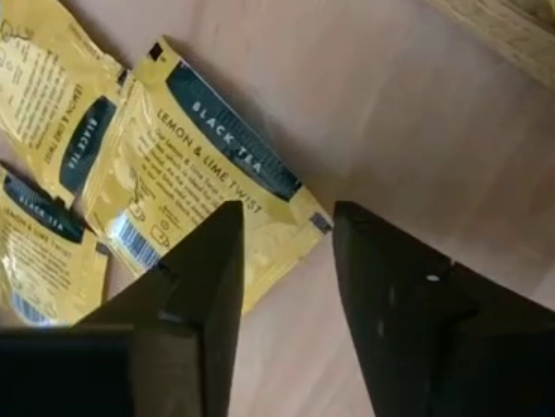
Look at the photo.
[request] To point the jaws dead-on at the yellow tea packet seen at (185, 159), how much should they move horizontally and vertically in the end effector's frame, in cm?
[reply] 2.8 centimeters to the left and 0.7 centimeters up, roughly.
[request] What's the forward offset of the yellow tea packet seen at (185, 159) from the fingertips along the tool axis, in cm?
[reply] About 2.3 centimeters.
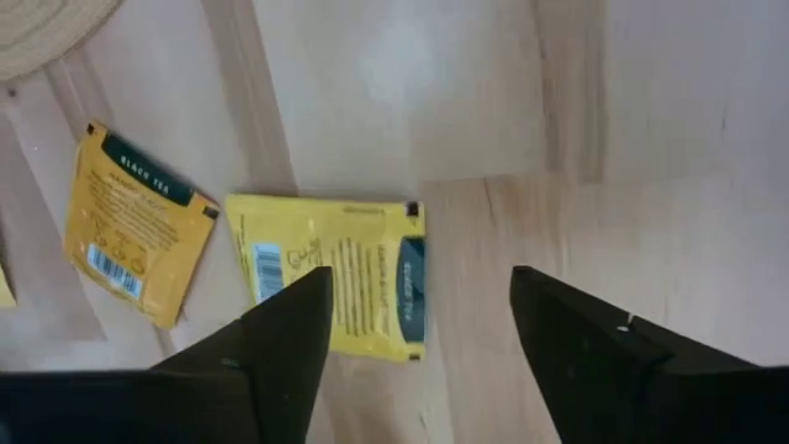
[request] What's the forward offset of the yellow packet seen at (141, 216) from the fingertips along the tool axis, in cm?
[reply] About 6.0 centimeters.
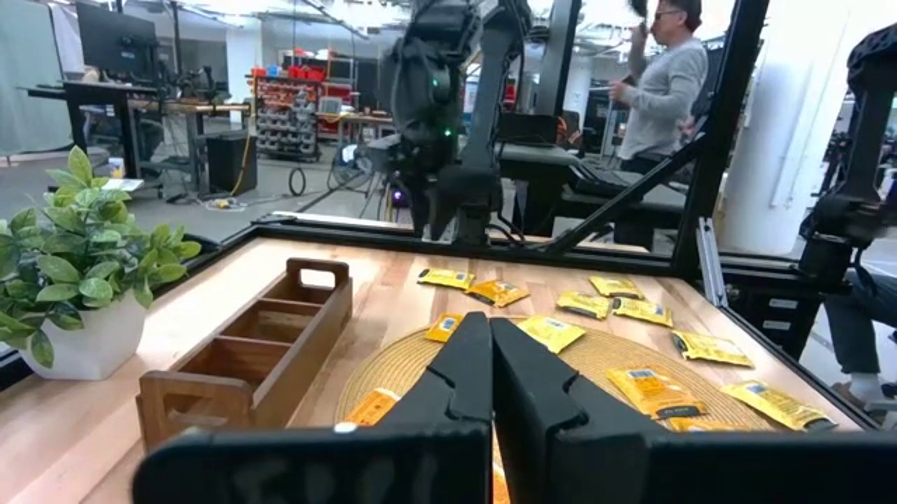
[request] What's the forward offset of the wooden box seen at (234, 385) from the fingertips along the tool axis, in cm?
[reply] About 15.4 centimeters.
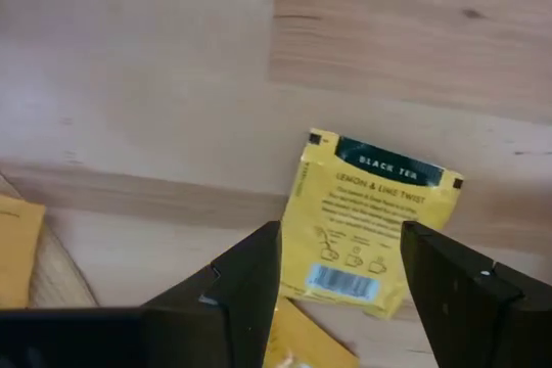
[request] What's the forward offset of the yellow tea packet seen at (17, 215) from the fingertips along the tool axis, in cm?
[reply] About 2.2 centimeters.
